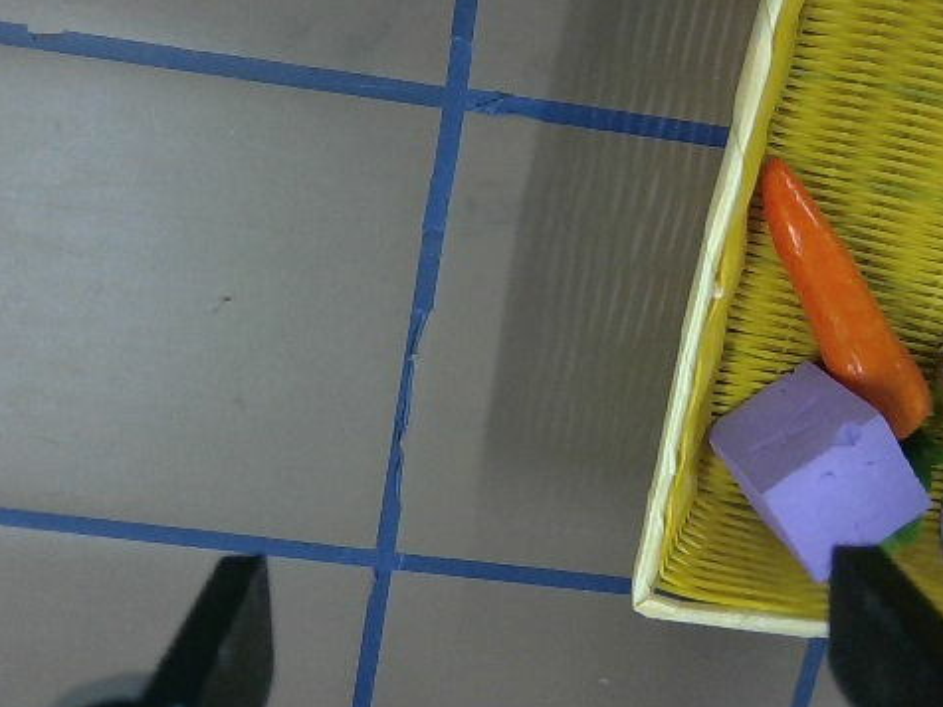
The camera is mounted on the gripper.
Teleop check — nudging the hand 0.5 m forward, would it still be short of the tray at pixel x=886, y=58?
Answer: Nope
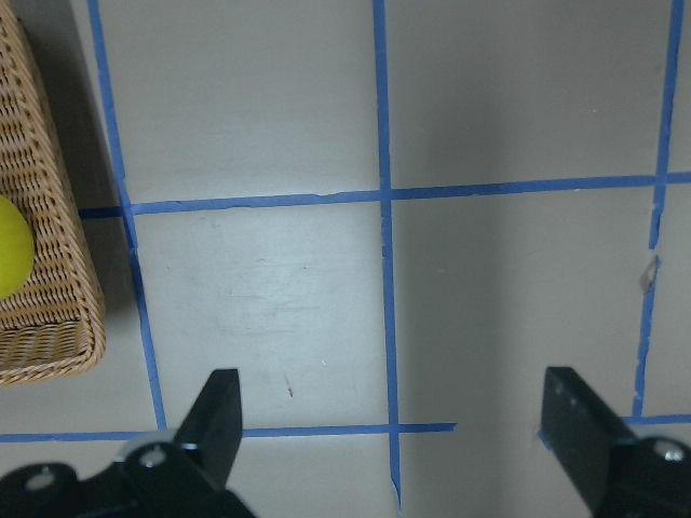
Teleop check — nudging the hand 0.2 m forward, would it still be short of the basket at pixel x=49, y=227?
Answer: Yep
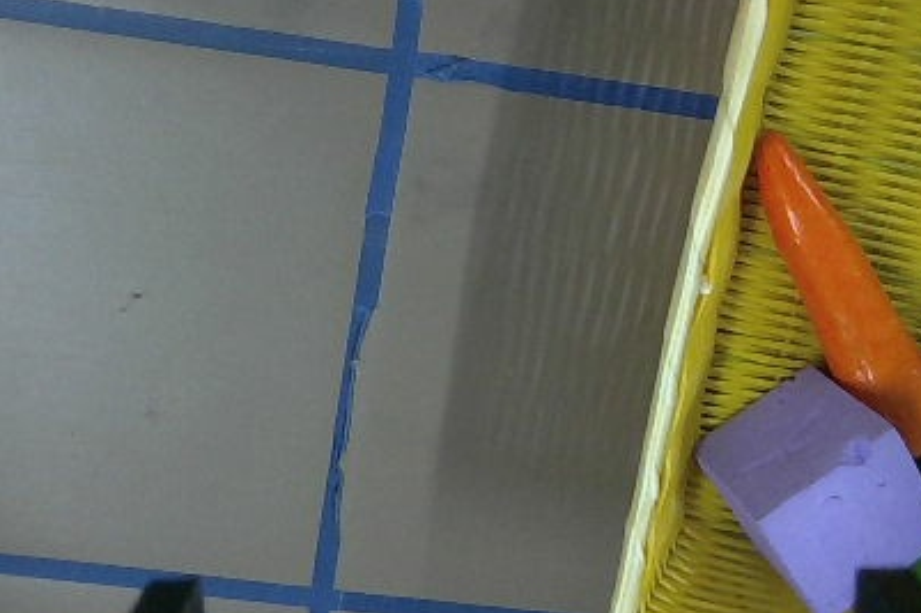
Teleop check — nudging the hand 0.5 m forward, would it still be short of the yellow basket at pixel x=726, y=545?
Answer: Nope
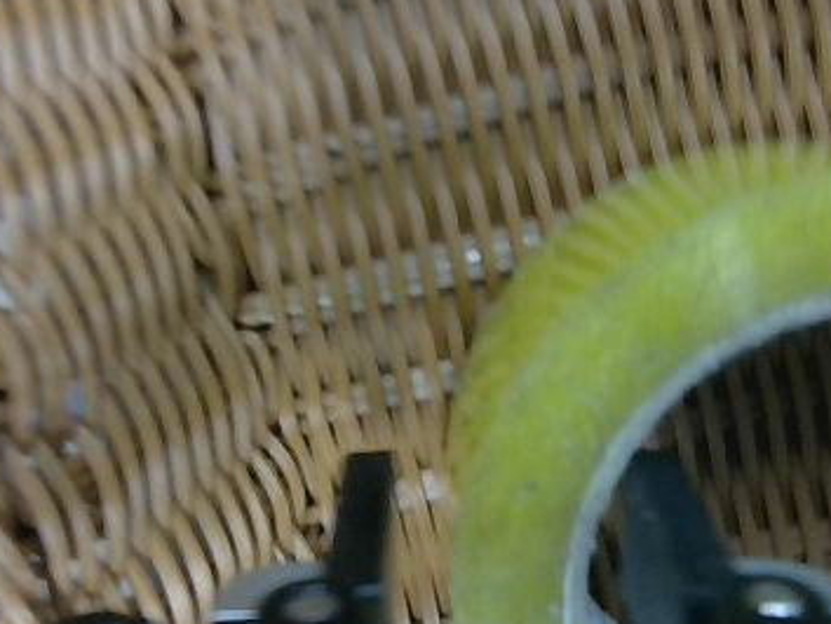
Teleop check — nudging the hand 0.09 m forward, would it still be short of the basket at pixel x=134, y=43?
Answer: Nope
